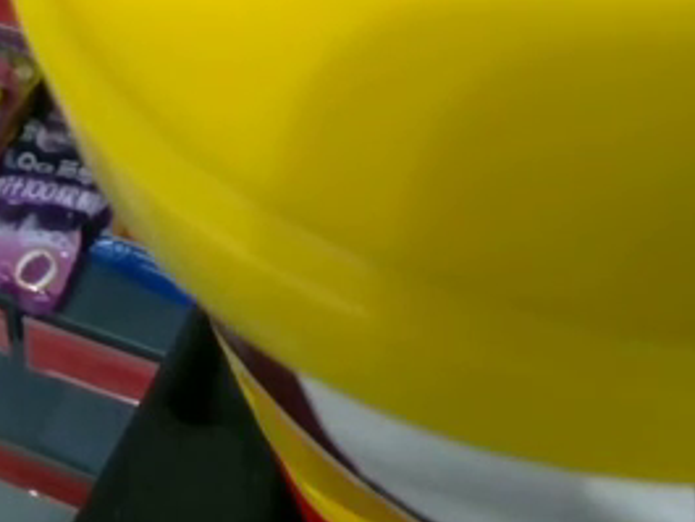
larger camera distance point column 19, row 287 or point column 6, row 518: point column 6, row 518
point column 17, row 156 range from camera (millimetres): 705
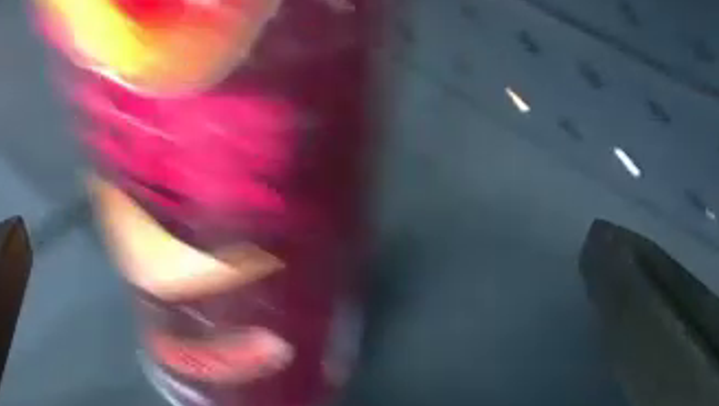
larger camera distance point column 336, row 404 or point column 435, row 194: point column 435, row 194
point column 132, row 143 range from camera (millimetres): 126
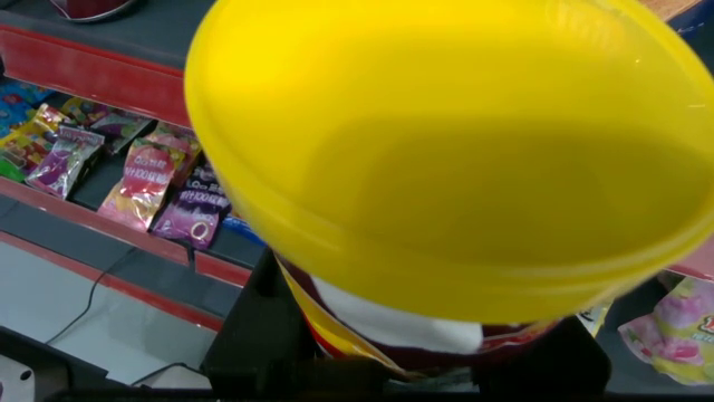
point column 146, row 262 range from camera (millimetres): 1035
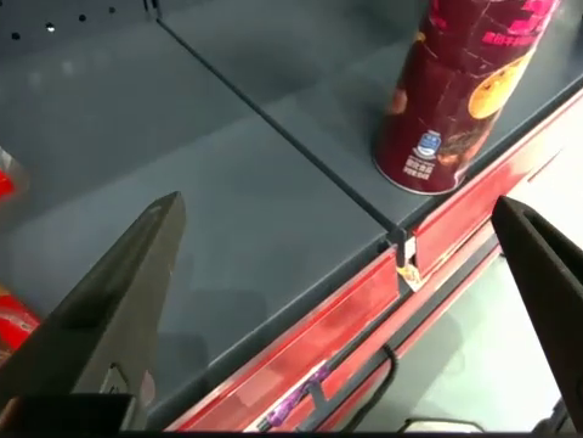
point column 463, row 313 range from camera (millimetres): 1223
